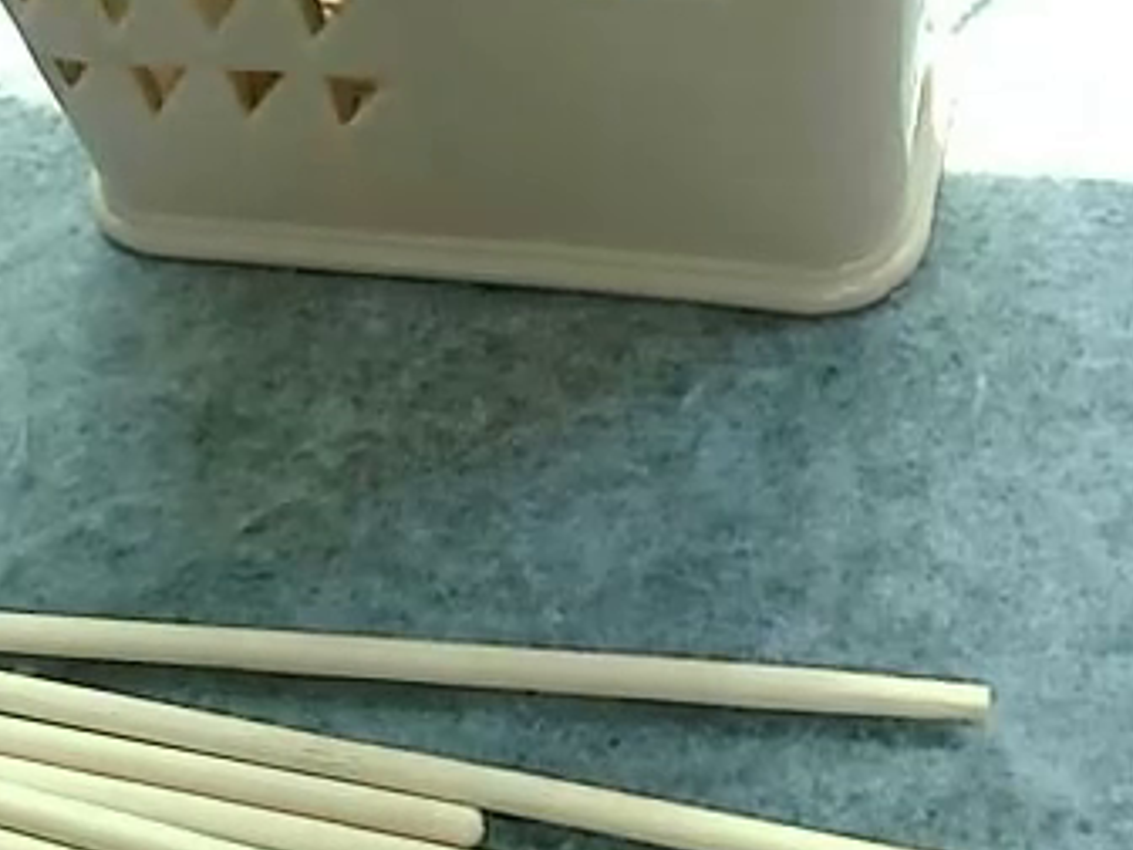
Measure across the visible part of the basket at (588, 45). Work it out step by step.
Real span ≈ 13.1 cm
Edge pixels: (35, 55), (925, 55)
Apparent span = 925 − 35 = 890 px
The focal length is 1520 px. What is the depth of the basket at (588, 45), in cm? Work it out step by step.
Distance from the camera = focal length × real span ÷ apparent span = 1520 × 13.1 ÷ 890 = 22.4 cm
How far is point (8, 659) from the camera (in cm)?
21.5
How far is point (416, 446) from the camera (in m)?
0.231
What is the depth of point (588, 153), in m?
0.224
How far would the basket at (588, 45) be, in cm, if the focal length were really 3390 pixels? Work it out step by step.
Distance from the camera = focal length × real span ÷ apparent span = 3390 × 13.1 ÷ 890 = 49.9 cm
